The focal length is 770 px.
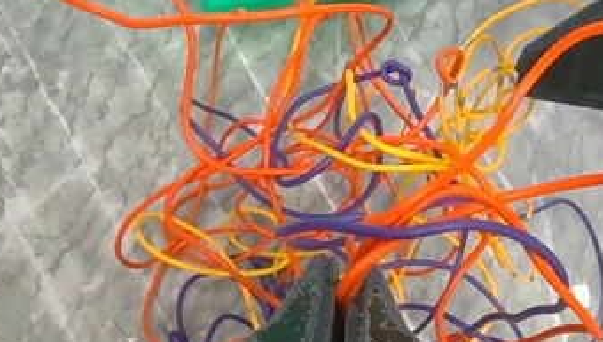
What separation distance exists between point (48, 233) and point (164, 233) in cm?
3.7

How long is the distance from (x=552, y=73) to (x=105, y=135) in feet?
0.563

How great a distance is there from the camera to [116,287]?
262 millimetres

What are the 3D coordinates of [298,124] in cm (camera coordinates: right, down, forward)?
(0.0, -1.8, 30.1)

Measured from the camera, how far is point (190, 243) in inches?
10.68

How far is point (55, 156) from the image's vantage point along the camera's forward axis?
0.898ft

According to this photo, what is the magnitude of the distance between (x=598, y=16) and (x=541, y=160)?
0.627 ft

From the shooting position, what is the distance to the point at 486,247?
30.7 cm

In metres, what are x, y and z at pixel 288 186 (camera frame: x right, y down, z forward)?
(-0.004, 0.006, 0.293)

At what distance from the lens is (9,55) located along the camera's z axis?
0.283 m

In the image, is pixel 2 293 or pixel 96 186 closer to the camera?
pixel 2 293

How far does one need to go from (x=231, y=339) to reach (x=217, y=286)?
0.063 feet

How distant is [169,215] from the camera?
273 mm

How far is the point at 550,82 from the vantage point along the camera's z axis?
0.165 m

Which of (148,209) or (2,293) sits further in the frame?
(148,209)

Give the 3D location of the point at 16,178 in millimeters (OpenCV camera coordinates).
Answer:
(-94, 3, 267)

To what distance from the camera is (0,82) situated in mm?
278

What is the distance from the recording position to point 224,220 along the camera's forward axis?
0.282m

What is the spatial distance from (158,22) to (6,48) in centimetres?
5.5

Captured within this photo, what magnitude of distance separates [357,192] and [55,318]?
11.4 cm

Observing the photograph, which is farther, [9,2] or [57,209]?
[9,2]
